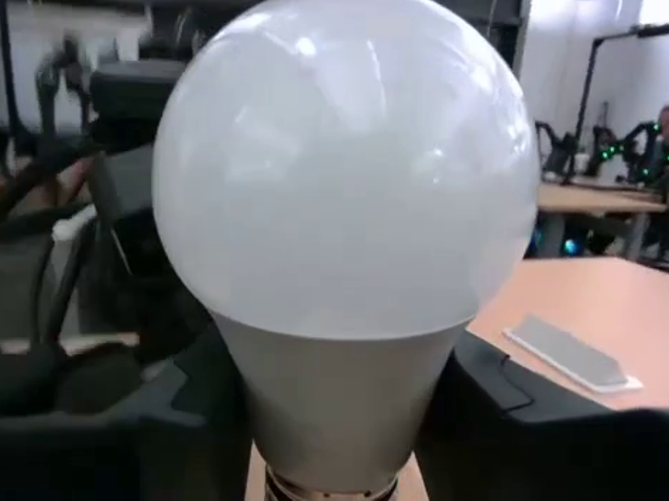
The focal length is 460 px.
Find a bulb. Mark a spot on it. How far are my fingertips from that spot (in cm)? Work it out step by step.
Where the fingertips would meet: at (340, 321), depth ~ 10.9 cm
Bulb: at (346, 161), depth ~ 5.4 cm
Forward = object depth - fingertip depth = 5.4 - 10.9 = -5.5 cm
Right of the fingertips ~ -0.5 cm
Down from the fingertips ~ -2.8 cm
Total distance = sqrt(forward**2 + right**2 + down**2) = sqrt((-5.5)**2 + (-0.5)**2 + (-2.8)**2) = 6.2 cm
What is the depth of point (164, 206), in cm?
6.5
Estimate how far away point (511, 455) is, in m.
0.060
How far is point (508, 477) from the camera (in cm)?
6.1
